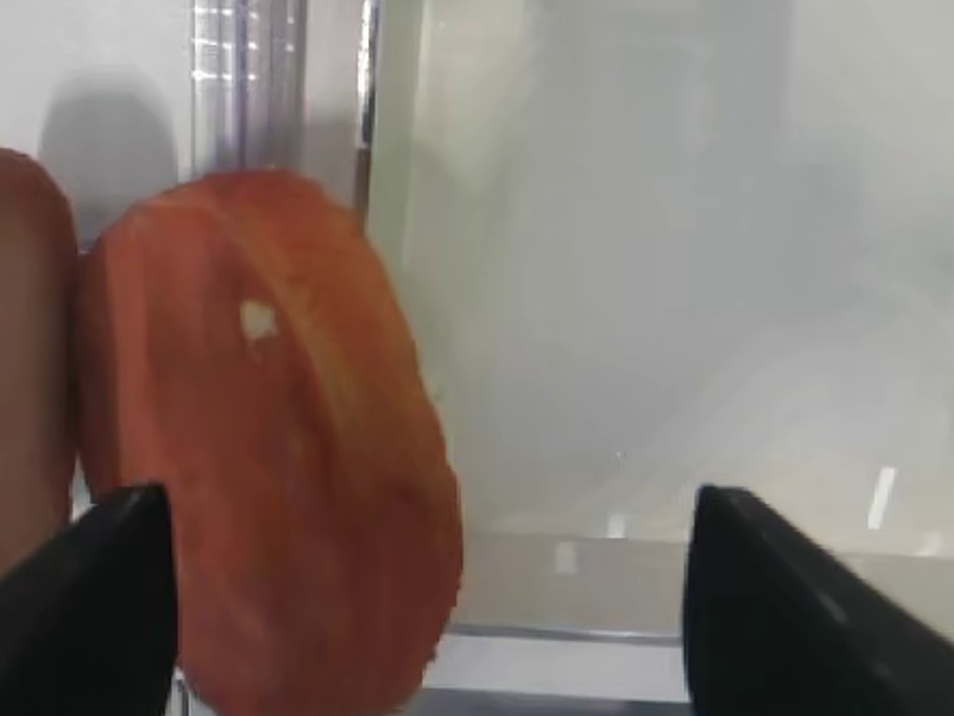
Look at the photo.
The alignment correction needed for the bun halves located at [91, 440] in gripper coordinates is 6.2 centimetres left and 2.7 centimetres down.
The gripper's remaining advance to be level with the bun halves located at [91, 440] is 6.8 centimetres.
